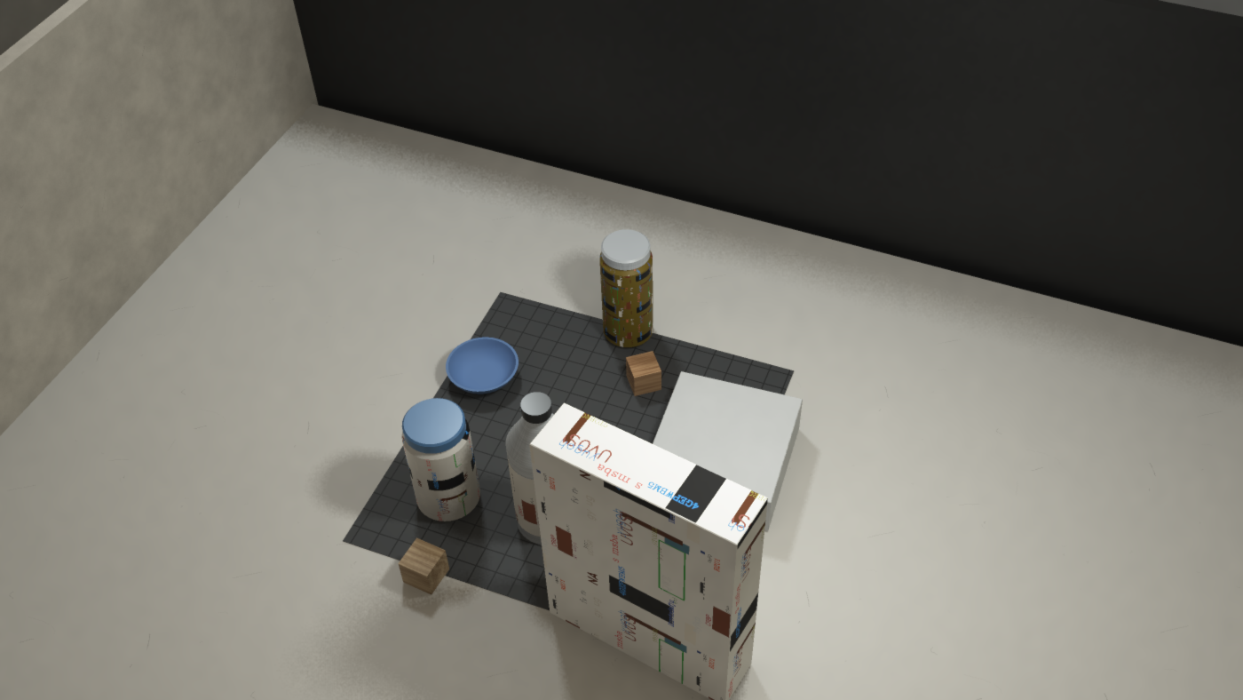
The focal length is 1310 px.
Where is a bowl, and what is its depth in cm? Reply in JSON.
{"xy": [482, 365], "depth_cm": 157.6}
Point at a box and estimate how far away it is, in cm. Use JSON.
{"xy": [649, 551], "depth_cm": 115.2}
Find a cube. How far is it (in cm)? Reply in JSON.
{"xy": [644, 373], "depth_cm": 152.3}
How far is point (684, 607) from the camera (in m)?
1.19
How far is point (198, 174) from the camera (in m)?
1.74
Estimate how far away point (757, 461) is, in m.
1.41
